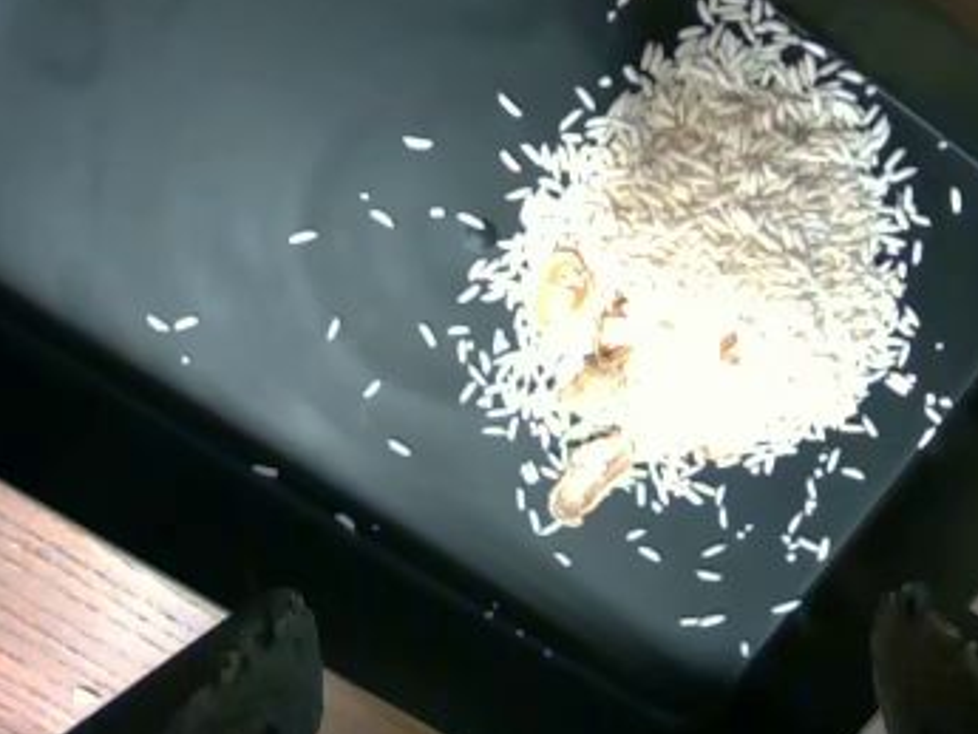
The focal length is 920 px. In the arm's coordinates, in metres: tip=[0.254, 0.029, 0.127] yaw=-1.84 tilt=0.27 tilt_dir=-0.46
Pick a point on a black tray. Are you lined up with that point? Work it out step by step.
Black tray: at (712, 732)
Where the gripper would land: (559, 345)
Offset right in the picture ≈ 0.042 m
Offset up in the picture ≈ -0.108 m
Picture right, in the arm's axes = (cos(yaw), sin(yaw)) = (cos(-1.84), sin(-1.84)) = (-0.266, -0.964)
Picture up, in the arm's axes = (-sin(yaw), cos(yaw)) = (0.964, -0.266)
Move = offset right × picture right + offset up × picture up = 0.042 × (-0.266, -0.964) + (-0.108) × (0.964, -0.266) = (-0.115, -0.012) m
New position = tip + move = (0.254, 0.029) + (-0.115, -0.012) = (0.139, 0.017) m
Distance to move = √((-0.115)² + (-0.012)²) = 0.116 m
Lined up (within 0.02 m)? 0.116 ≥ 0.02, so no
